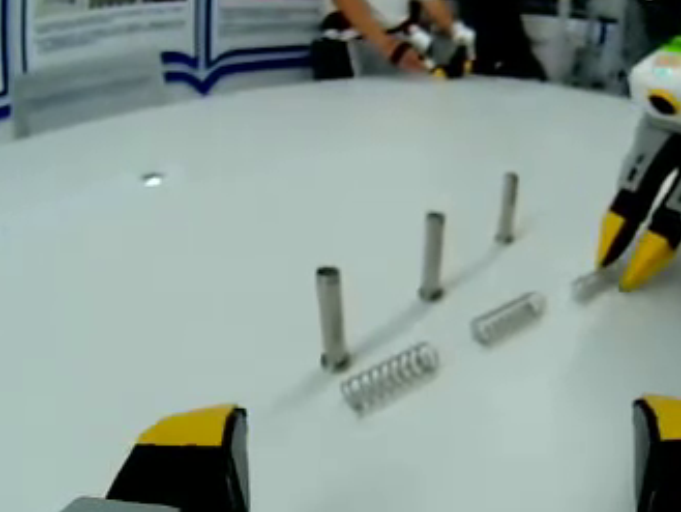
depth at the spot at x=241, y=48: 2.21 m.
the spot at x=305, y=46 depth (from camera): 2.45 m.
farther from camera (the spot at x=559, y=27 vs the spot at x=253, y=394): The spot at x=559, y=27.
the spot at x=218, y=131 distance from viewpoint: 0.72 m.
